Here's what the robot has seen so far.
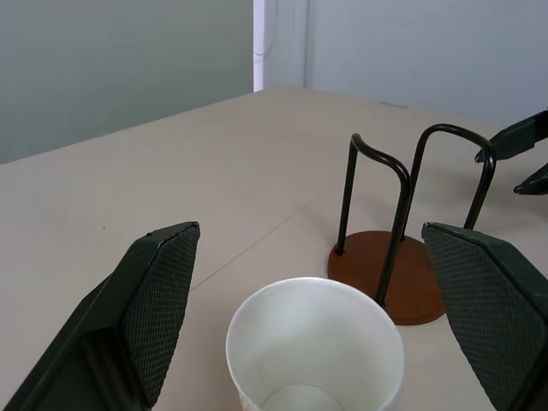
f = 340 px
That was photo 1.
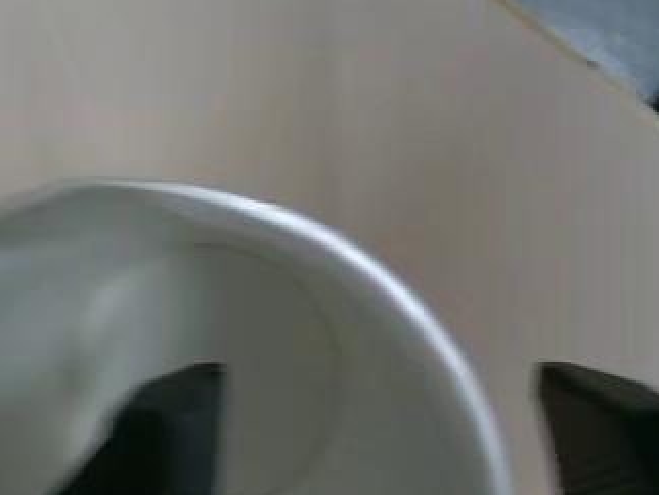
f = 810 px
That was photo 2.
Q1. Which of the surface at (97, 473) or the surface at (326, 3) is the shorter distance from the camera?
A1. surface at (97, 473)

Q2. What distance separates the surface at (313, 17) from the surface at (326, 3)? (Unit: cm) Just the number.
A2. 0.4

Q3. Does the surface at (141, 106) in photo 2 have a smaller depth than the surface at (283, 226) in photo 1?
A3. yes

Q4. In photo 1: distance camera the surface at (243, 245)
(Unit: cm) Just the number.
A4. 32.4

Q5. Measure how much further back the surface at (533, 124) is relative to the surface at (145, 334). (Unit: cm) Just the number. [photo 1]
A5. 22.1

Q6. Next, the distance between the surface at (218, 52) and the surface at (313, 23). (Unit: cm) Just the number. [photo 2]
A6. 2.1

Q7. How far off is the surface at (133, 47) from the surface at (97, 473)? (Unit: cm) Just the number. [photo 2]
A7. 12.3

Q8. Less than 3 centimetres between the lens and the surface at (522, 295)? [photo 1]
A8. no

